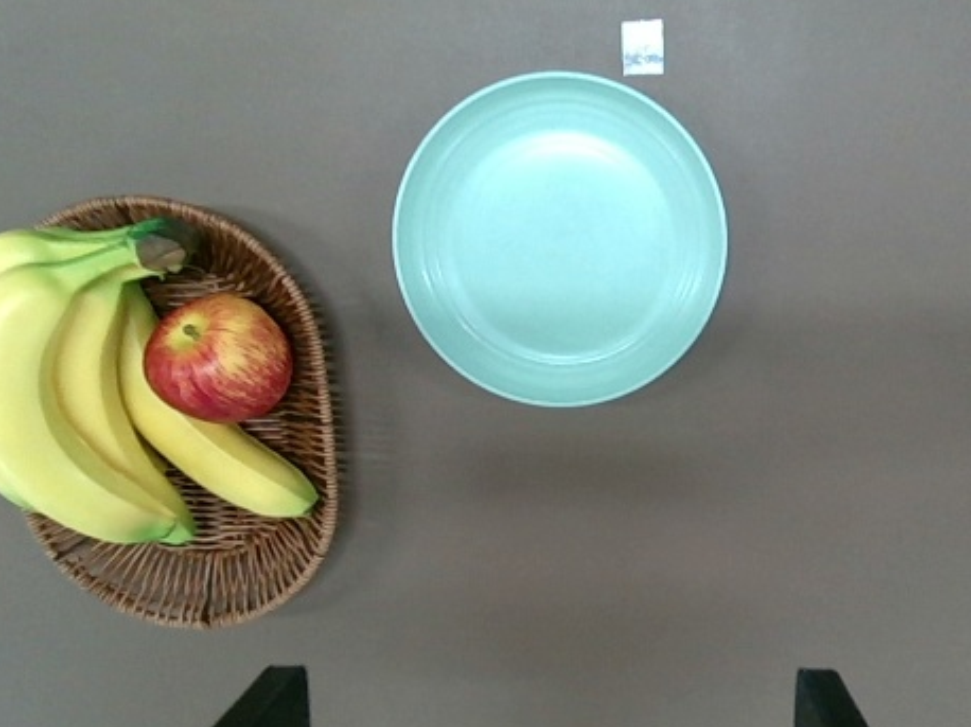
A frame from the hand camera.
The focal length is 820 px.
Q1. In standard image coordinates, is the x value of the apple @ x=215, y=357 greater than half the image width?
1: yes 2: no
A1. 2: no

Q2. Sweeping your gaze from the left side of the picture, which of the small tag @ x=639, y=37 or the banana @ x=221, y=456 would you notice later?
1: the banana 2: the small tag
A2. 2: the small tag

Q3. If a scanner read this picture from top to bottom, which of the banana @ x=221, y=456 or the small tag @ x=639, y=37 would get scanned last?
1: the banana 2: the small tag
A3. 1: the banana

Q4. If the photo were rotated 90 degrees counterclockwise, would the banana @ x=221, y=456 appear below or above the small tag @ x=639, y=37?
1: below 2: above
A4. 1: below

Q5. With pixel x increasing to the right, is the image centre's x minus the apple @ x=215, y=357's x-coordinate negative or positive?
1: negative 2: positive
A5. 2: positive

